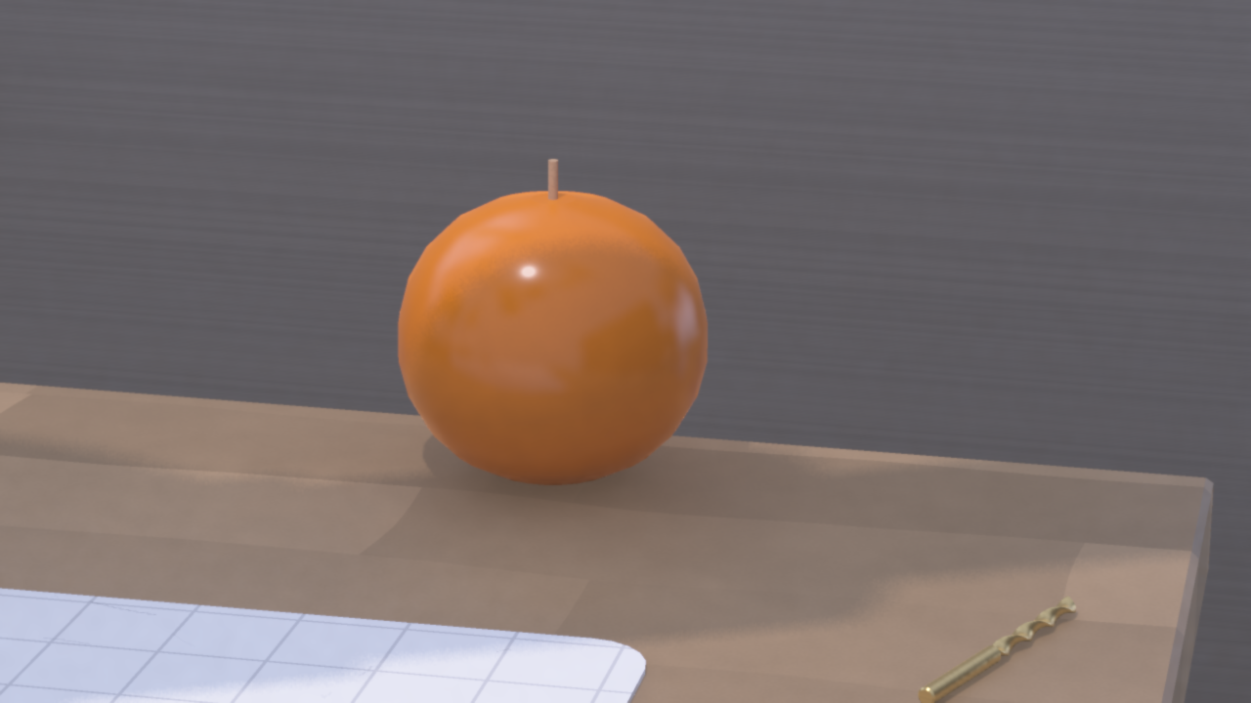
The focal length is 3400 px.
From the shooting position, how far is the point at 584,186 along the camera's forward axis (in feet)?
3.58

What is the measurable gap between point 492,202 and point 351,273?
0.24 meters

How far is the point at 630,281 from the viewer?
33.76 inches

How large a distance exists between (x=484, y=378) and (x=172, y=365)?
30.9 cm

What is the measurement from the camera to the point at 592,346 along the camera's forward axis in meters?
0.85

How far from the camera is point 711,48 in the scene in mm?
1068

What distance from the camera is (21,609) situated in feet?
2.62

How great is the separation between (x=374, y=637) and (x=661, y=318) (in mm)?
126

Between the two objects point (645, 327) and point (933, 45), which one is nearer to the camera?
point (645, 327)

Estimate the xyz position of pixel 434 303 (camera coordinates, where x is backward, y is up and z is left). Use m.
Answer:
(-0.863, 0.012, 0.049)

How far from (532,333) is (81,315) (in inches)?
13.17

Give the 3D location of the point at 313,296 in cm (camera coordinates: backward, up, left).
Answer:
(-112.2, 1.8, 10.3)

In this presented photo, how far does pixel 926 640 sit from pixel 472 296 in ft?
0.49

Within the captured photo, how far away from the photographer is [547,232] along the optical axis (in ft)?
2.83

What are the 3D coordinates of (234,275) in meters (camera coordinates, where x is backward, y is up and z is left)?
(-1.127, 0.025, 0.130)

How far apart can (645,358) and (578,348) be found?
0.73 inches

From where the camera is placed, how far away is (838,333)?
108.5 cm

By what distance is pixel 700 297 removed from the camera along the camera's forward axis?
882mm

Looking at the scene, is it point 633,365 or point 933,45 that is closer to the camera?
point 633,365

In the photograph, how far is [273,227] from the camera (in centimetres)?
111.9
